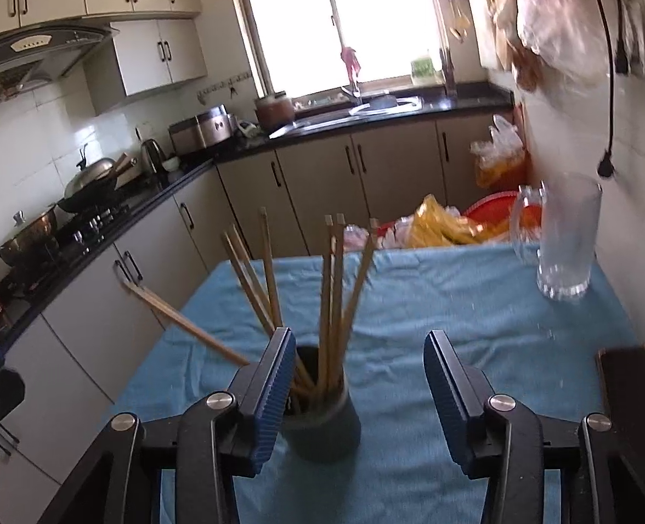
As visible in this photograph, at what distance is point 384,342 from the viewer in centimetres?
40.8

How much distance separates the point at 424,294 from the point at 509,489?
0.43m

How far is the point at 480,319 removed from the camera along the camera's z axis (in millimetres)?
390

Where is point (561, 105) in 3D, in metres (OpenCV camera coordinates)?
(0.592, -0.393, 0.619)

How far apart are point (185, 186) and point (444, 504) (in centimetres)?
150.9

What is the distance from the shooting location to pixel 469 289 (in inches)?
17.29

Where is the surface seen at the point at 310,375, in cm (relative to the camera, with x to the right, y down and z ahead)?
(-1.3, 10.3, 29.7)

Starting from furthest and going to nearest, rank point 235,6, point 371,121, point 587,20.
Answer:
point 235,6 → point 371,121 → point 587,20

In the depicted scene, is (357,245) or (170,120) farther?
(170,120)

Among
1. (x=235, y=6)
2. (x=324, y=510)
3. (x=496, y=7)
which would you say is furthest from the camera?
(x=235, y=6)

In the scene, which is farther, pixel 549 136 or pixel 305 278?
pixel 549 136

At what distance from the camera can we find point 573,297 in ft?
1.16

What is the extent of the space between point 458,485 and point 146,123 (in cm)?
223.3

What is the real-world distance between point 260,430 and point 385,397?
11.64 inches

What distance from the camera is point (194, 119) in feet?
4.88

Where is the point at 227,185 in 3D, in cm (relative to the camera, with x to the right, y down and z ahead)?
(-49.9, -39.4, 168.2)

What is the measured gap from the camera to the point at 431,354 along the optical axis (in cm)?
10.5

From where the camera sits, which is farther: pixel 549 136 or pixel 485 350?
pixel 549 136

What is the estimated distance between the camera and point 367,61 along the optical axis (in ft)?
5.62

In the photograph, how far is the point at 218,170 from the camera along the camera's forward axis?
1.64m

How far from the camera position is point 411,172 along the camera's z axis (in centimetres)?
138.8

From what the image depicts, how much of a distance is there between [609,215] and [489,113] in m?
0.84

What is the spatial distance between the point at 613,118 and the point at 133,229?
145.0 cm
